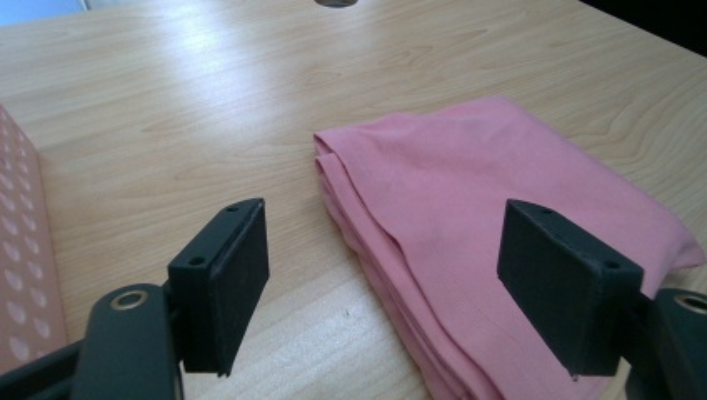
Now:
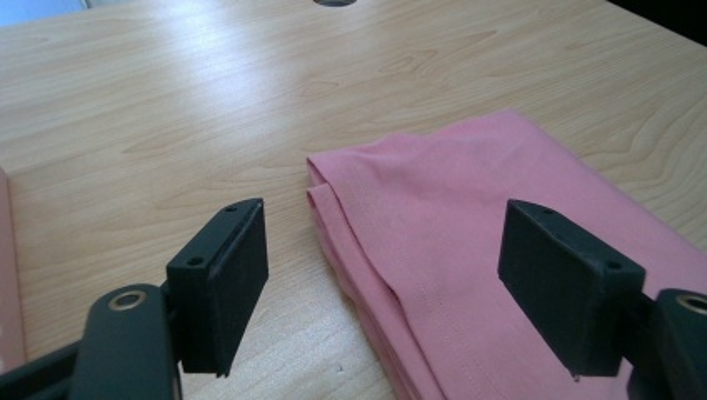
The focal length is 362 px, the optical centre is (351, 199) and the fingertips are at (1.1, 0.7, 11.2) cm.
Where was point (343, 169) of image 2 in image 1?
[347, 142]
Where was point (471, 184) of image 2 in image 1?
[463, 154]
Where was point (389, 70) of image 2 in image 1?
[387, 63]
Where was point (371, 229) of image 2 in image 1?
[374, 191]
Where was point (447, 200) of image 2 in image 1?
[442, 169]
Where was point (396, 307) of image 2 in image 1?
[397, 253]
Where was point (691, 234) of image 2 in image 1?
[666, 201]
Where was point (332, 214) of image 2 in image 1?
[339, 178]
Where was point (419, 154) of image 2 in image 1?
[416, 129]
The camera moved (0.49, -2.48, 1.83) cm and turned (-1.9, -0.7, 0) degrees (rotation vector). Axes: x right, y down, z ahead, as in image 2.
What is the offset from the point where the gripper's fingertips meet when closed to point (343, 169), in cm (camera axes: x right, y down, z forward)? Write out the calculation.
Match in image 1: (347, 142)
Lens distortion: small
Without the rotation = (347, 142) rotated by (1.9, 0.7, 0) degrees = (351, 130)
Disparity in y = 130 - 169 = -39 px
Pixels from centre = 130 - 199 = -69 px
Depth = (focal length · move down - pixels from centre · move ahead) / disparity = (362 · (-2.48) - (-69) · 1.83) / (-39) = (-897.76 - (-126.27)) / (-39) = -771.49 / (-39) = 19.8 cm
Right of the camera = (x - centre x) · depth / focal length = (343 - 351) · 19.8 / 362 = -0.4 cm
Down from the camera = (y - centre y) · depth / focal length = (169 - 199) · 19.8 / 362 = -1.6 cm
Offset = (right, down, depth) - fingertips = (-0.4, -1.6, 19.8) - (1.1, 0.7, 11.2) = (-1.5, -2.3, 8.6) cm
Between the fingers? no
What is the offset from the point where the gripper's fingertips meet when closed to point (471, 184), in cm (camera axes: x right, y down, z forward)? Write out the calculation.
Match in image 1: (463, 154)
Lens distortion: small
Without the rotation = (463, 154) rotated by (1.9, 0.7, 0) degrees = (468, 142)
Disparity in y = 142 - 184 = -42 px
Pixels from centre = 142 - 199 = -57 px
Depth = (focal length · move down - pixels from centre · move ahead) / disparity = (362 · (-2.48) - (-57) · 1.83) / (-42) = (-897.76 - (-104.31)) / (-42) = -793.45 / (-42) = 18.9 cm
Right of the camera = (x - centre x) · depth / focal length = (471 - 351) · 18.9 / 362 = 6.3 cm
Down from the camera = (y - centre y) · depth / focal length = (184 - 199) · 18.9 / 362 = -0.8 cm
Offset = (right, down, depth) - fingertips = (6.3, -0.8, 18.9) - (1.1, 0.7, 11.2) = (5.2, -1.5, 7.7) cm
Between the fingers? no
